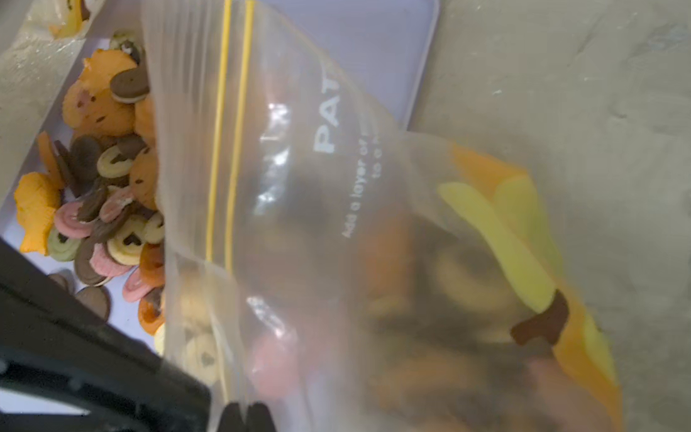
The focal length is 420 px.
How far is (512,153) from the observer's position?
24.4cm

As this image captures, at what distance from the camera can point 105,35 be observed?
1.056ft

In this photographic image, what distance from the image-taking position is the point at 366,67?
26.8 centimetres

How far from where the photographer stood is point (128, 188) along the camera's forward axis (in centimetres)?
24.3

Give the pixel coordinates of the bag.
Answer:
[361,204]

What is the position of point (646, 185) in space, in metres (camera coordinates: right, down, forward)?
(0.131, -0.014, 0.232)

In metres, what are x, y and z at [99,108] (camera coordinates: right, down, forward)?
(-0.160, -0.065, 0.244)

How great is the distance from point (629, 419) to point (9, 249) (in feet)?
0.77

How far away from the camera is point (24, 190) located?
0.26m

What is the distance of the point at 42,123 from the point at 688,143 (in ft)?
1.34

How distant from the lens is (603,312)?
21.8cm

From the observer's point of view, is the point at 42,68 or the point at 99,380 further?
the point at 42,68

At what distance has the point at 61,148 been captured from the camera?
267mm

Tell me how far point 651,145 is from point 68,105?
0.36 meters

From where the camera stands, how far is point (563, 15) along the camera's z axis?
26.3 centimetres

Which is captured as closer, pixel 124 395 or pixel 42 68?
pixel 124 395

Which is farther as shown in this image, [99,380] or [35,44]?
[35,44]

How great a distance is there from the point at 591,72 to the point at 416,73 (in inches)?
3.29
